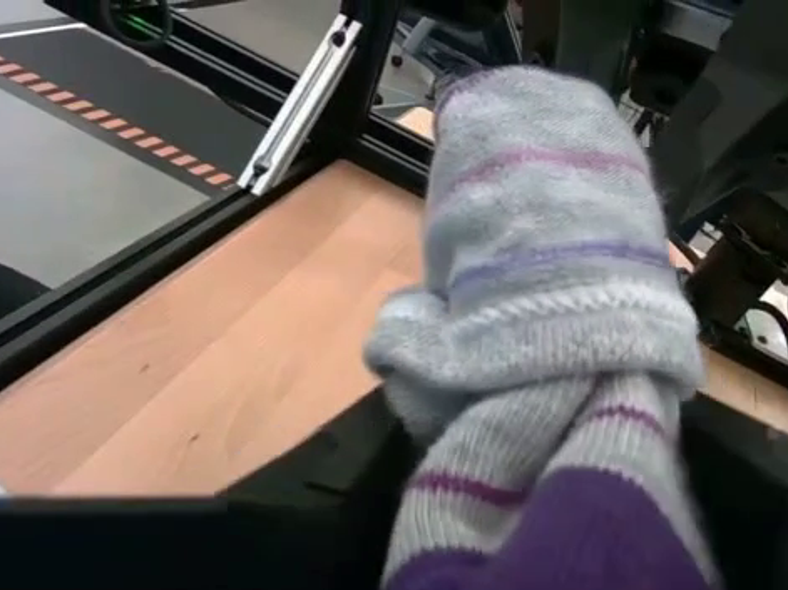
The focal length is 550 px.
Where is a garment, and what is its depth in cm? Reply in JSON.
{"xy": [532, 351], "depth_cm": 6.5}
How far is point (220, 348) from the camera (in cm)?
28.6
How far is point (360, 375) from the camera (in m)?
0.311
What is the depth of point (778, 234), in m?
0.395
